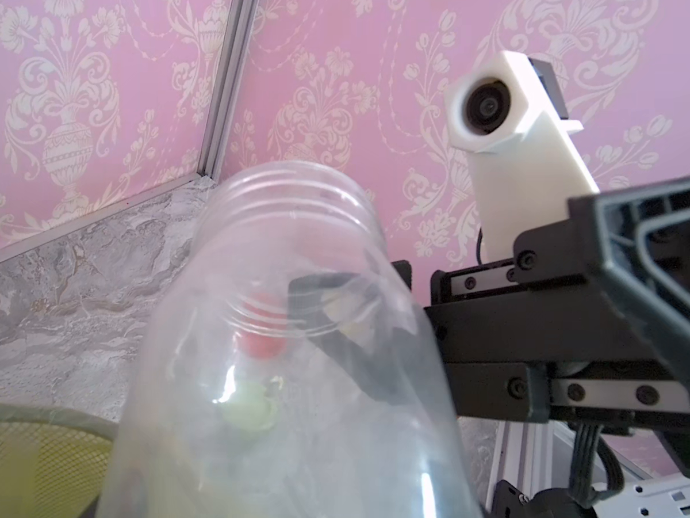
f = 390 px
Find the real distance, not the image one, between the point at 47,430 and the point at 54,48.
[A] 17cm [B] 48cm [C] 79cm [D] 28cm
Answer: [B] 48cm
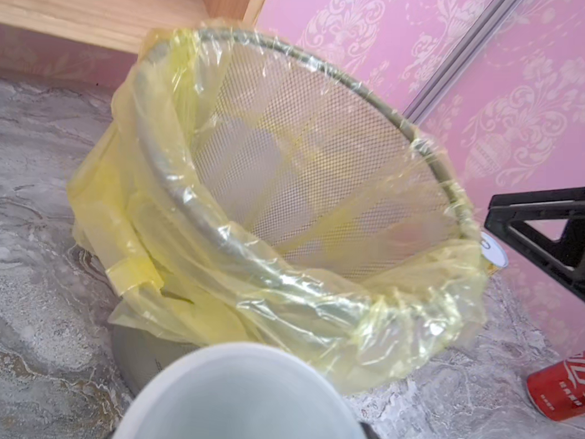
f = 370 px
Find the real distance, not the image one, between the point at 483,358 and the point at 135,287.
[A] 319cm [B] 184cm [C] 61cm [D] 106cm
Answer: [C] 61cm
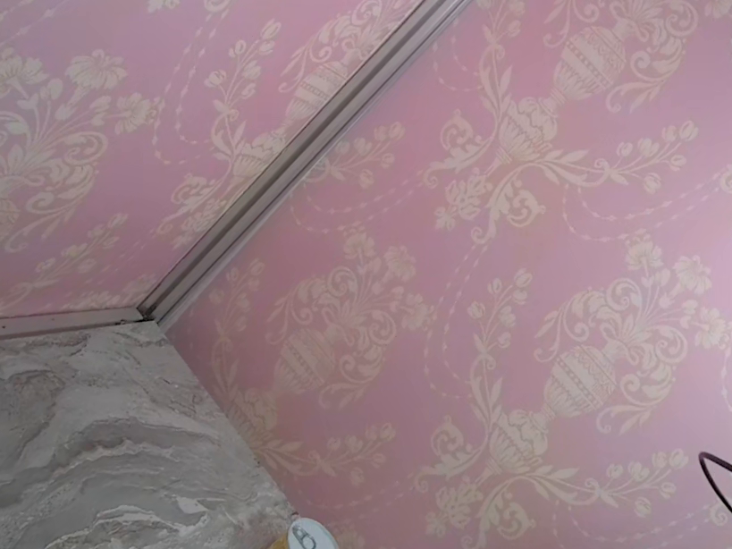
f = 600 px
Find the real distance, not the image one, between the point at 407,175 and the point at 509,249.
[A] 17cm [B] 10cm
Answer: [A] 17cm
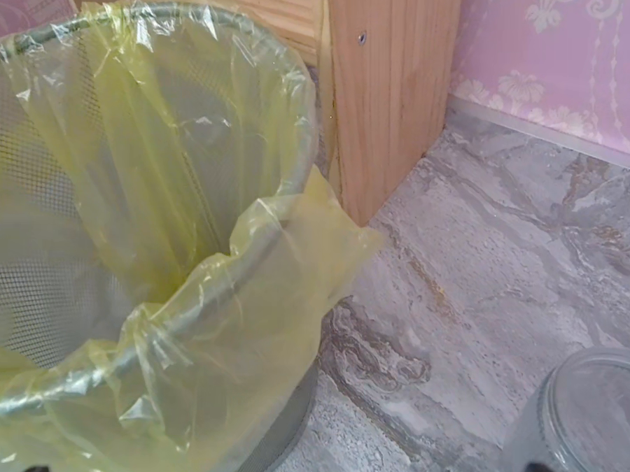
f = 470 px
Find the real distance, not the image one, between the point at 505,185 and the point at 332,408.
[A] 20cm [B] 29cm
Answer: [B] 29cm
